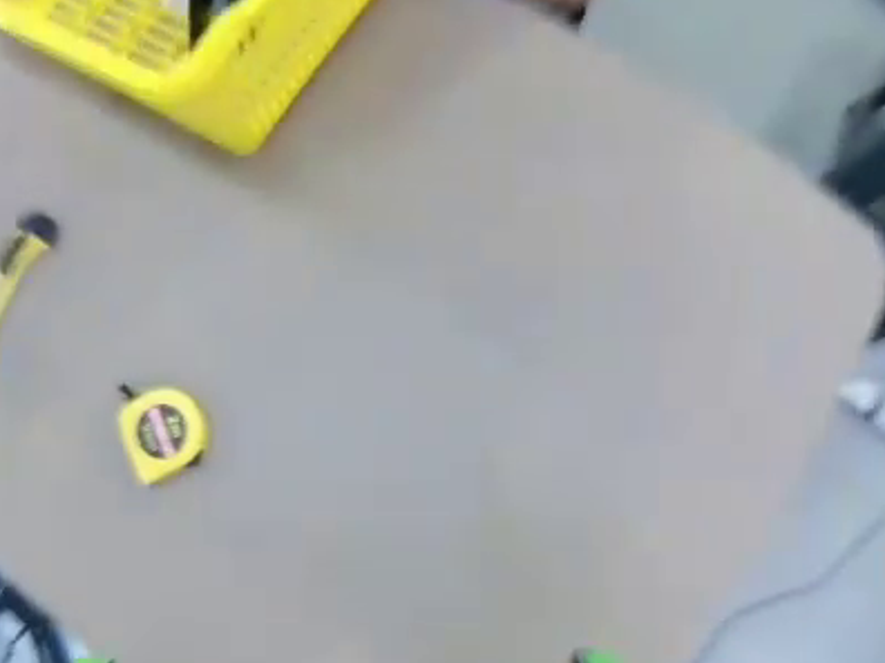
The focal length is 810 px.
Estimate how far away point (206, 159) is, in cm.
59.7
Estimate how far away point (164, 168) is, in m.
0.603
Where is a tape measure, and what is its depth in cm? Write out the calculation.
Location: (162, 420)
Edge pixels: (163, 389), (163, 478)
Apparent size = 478 - 389 = 89 px
Actual size: about 6.3 cm
Distance = focal length * actual size / apparent size = 810 * 6.3 / 89 = 57.3 cm
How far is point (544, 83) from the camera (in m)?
0.560
